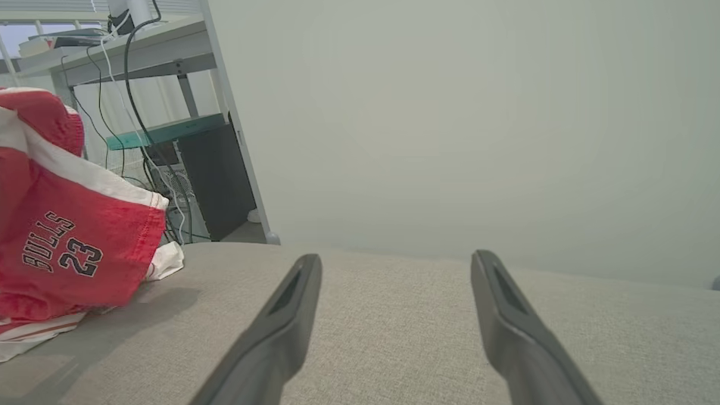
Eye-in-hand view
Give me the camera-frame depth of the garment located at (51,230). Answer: 0.341 m
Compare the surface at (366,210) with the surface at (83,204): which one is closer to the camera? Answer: The surface at (83,204)
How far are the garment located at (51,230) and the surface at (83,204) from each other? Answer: 0.034 m
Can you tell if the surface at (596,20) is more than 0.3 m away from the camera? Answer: Yes
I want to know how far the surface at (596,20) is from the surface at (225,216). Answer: 1.528 m
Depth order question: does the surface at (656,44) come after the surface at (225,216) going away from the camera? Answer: No
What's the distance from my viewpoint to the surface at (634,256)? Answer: 0.557 m
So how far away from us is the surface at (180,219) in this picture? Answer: 1.583 m
